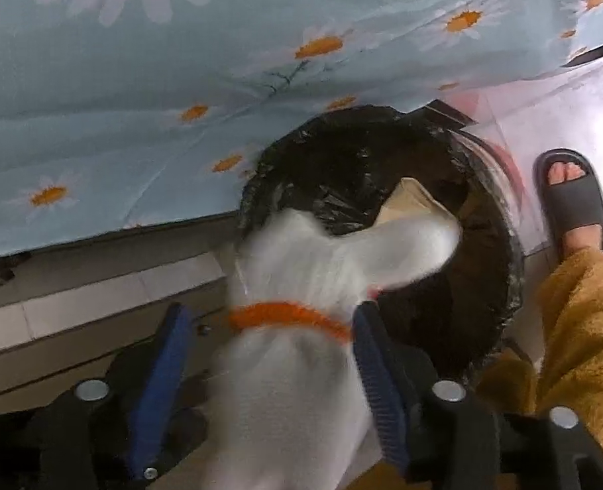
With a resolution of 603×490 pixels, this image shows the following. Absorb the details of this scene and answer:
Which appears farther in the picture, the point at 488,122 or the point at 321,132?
the point at 488,122

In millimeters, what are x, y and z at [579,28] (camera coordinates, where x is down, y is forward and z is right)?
(-141, 201, 196)

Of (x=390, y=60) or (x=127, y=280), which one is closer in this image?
(x=390, y=60)

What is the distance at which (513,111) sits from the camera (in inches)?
25.68

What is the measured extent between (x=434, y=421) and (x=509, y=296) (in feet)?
0.70

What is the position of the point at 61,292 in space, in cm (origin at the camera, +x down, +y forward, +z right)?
(10.3, 70.3, -47.2)

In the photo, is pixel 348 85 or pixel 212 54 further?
pixel 348 85

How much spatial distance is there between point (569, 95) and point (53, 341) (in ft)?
3.51

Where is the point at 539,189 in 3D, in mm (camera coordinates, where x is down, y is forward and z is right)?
(-94, 656, 441)

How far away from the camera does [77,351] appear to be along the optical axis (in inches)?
27.61

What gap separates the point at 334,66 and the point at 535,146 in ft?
2.07

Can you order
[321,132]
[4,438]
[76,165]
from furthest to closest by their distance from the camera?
[321,132], [76,165], [4,438]

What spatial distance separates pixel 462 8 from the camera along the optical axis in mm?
146

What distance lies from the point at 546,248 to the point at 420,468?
0.74 metres

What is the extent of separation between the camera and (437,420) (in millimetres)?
75

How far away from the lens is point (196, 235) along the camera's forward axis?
40.60 inches

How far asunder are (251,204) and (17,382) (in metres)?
0.60

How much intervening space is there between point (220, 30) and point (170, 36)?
1.7cm

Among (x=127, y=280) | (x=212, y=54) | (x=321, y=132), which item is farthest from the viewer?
(x=127, y=280)

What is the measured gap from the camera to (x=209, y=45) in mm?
122

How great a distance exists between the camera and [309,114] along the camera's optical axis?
0.883ft

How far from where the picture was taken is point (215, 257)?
1069 millimetres

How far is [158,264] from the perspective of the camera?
915mm
